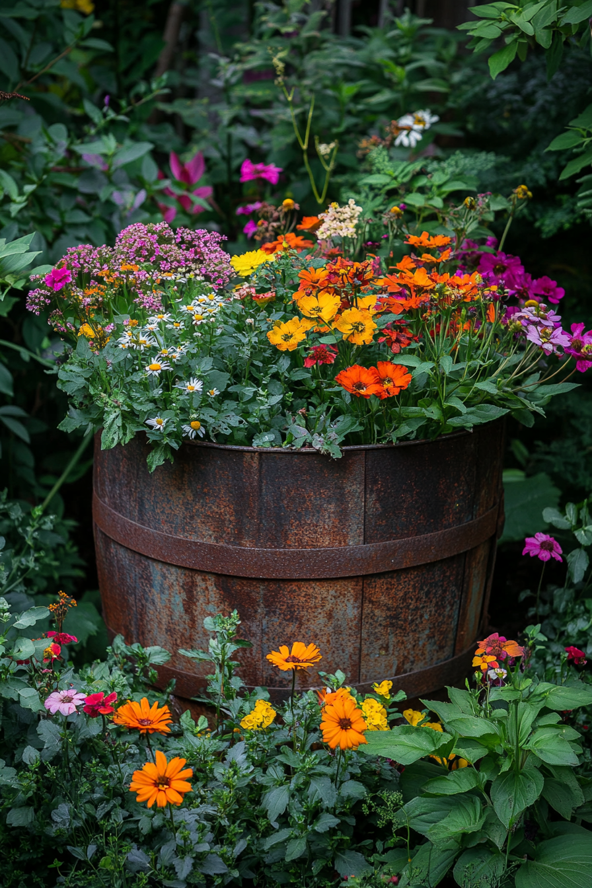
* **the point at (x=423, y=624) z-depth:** 1831 millimetres.
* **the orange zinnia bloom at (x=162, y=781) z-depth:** 1426 millimetres.
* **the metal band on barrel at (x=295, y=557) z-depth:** 1729 millimetres.
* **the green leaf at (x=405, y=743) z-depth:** 1599 millimetres.
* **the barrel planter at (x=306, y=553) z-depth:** 1726 millimetres.
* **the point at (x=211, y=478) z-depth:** 1734 millimetres.
